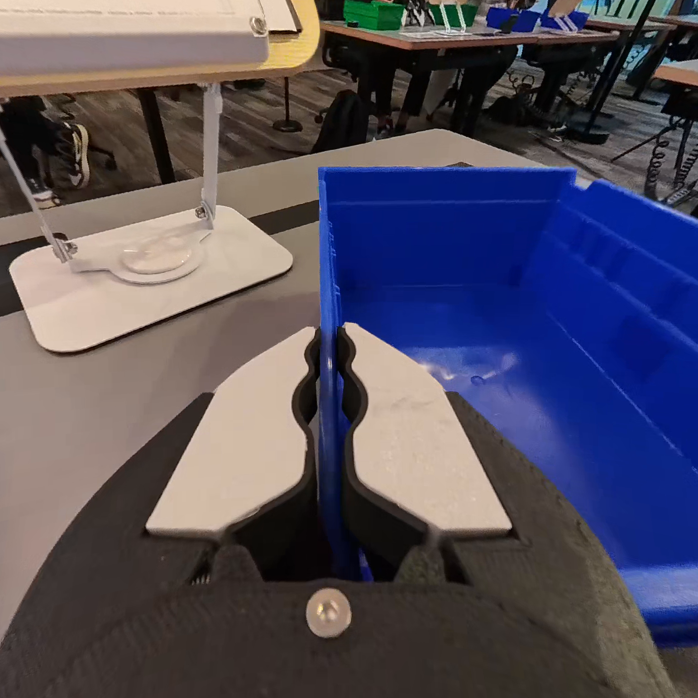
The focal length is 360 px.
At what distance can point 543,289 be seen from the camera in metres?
0.32

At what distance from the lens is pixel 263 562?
70 mm

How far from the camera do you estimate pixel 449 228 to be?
0.32 metres

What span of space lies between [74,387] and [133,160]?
2.71 m

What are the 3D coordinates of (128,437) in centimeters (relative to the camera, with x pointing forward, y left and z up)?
(22.0, 13.8, -5.6)

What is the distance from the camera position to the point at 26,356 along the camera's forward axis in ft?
0.84

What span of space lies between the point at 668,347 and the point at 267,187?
17.93 inches

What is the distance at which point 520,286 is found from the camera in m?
0.35

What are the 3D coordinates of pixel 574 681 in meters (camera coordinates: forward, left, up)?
(0.043, -0.027, -0.039)

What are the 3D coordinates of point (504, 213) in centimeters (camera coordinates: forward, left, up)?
(31.5, -12.9, 11.2)

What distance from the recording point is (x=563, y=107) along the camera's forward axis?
3.85 metres

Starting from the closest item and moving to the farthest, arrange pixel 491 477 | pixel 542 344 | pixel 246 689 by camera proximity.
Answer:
pixel 246 689
pixel 491 477
pixel 542 344

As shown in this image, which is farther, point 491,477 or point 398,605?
point 491,477

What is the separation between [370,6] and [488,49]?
2.678ft

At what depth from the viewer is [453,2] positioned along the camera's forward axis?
2.18 metres

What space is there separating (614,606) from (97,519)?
84 mm

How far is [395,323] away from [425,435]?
221mm

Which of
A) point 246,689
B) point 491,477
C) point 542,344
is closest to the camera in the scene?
point 246,689

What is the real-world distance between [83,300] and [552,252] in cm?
39.4

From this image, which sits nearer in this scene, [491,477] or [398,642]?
[398,642]

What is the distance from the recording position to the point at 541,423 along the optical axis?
22.7 centimetres

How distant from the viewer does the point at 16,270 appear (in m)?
0.32
